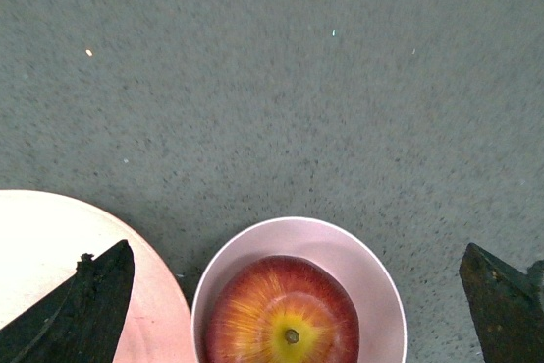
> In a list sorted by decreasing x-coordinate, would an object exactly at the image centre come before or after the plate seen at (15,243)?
Before.
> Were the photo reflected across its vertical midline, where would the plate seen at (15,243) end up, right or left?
Right.
